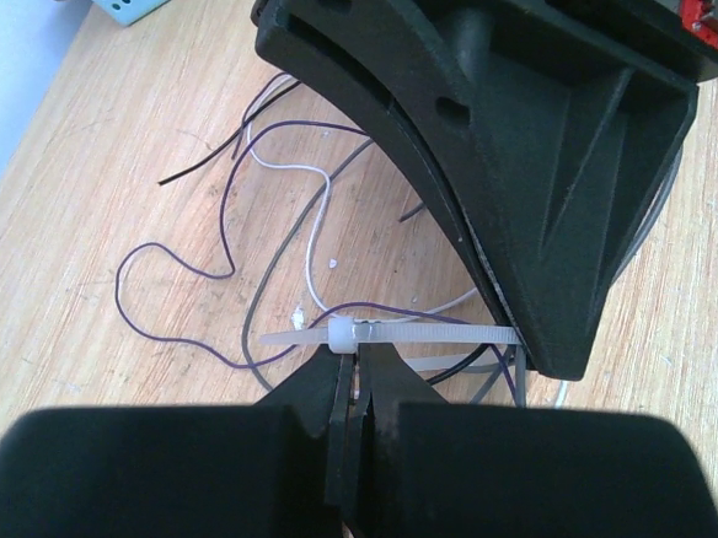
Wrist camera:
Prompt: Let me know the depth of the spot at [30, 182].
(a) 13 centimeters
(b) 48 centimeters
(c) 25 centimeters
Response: b

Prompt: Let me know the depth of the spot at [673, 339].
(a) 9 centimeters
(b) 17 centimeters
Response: b

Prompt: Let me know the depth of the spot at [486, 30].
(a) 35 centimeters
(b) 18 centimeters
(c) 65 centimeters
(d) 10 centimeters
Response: d

